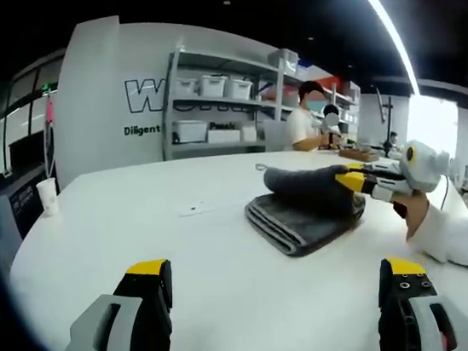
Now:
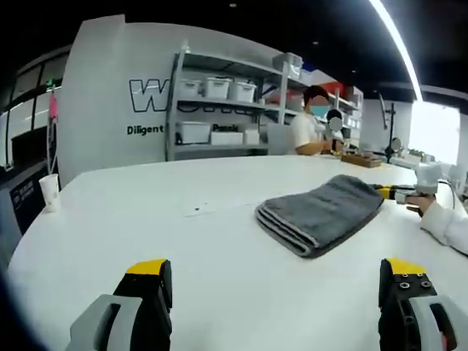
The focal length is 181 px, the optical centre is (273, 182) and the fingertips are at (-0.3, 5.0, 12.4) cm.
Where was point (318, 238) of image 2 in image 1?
[306, 236]
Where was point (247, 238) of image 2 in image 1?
[237, 236]
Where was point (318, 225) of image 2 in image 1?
[306, 223]
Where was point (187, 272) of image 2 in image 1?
[185, 273]
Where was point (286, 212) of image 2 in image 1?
[274, 209]
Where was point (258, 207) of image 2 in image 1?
[248, 205]
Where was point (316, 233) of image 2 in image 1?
[304, 231]
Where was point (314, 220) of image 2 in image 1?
[301, 217]
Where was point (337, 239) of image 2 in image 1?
[325, 238]
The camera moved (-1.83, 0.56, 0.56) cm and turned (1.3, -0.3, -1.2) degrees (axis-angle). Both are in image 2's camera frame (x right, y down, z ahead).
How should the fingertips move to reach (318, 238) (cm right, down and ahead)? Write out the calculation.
Same point in image 1: (306, 236)
Lens distortion: too large to triangulate
Depth by eye: about 25.6 cm
Right of the camera: about 6.8 cm
Down from the camera: about 8.3 cm
Offset = (right, down, depth) - fingertips = (6.8, 8.3, 25.6) - (-0.3, 5.0, 12.4) = (7.1, 3.3, 13.2) cm
If I closed now, would that point be between the fingertips? no
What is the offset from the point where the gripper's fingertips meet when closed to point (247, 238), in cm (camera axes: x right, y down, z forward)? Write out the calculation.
Same point in image 1: (237, 236)
Lens distortion: too large to triangulate
Depth by eye: about 27.8 cm
Right of the camera: about -4.1 cm
Down from the camera: about 8.8 cm
Offset = (right, down, depth) - fingertips = (-4.1, 8.8, 27.8) - (-0.3, 5.0, 12.4) = (-3.8, 3.8, 15.4) cm
If I closed now, would that point be between the fingertips? no
